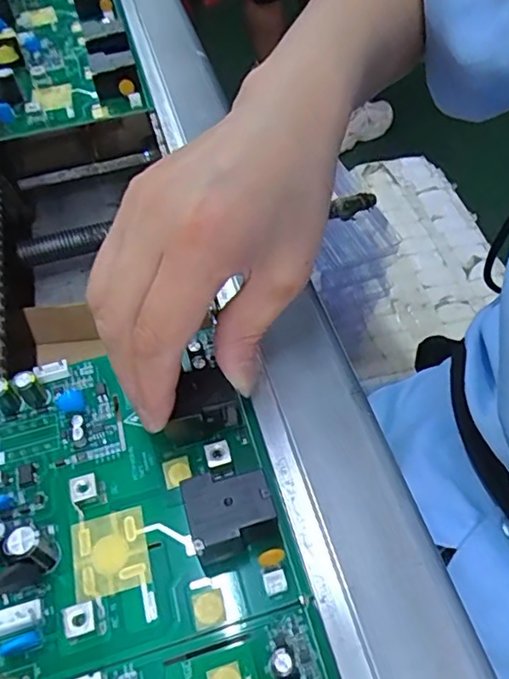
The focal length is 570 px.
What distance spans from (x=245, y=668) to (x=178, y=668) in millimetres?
23

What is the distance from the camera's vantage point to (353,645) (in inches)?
7.61

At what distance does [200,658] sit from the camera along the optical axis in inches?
7.90

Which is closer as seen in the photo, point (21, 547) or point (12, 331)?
point (21, 547)

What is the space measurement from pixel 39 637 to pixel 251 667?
2.97 inches

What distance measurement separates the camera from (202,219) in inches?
7.26

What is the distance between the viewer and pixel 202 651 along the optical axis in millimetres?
202

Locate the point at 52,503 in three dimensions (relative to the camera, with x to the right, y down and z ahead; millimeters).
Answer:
(-82, 66, 235)

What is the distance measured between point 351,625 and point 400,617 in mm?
17

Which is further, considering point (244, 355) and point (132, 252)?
point (244, 355)

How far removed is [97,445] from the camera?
0.821 ft

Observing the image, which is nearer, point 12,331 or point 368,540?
point 368,540

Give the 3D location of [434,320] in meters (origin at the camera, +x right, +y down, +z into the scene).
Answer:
(0.277, -0.029, 0.873)

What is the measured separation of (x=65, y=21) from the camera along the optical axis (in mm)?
487

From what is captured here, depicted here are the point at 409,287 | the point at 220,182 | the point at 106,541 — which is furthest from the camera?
the point at 409,287

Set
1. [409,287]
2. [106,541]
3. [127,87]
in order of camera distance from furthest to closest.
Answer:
[409,287] > [127,87] > [106,541]

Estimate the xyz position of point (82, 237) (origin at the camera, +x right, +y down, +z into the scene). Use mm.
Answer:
(-126, -75, 425)

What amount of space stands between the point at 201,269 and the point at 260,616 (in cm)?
12.5

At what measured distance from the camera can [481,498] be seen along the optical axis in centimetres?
30.3

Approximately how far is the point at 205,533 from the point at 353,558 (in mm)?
53

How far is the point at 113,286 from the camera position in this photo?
208mm

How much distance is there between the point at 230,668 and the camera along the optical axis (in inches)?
7.80

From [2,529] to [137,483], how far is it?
0.171 ft
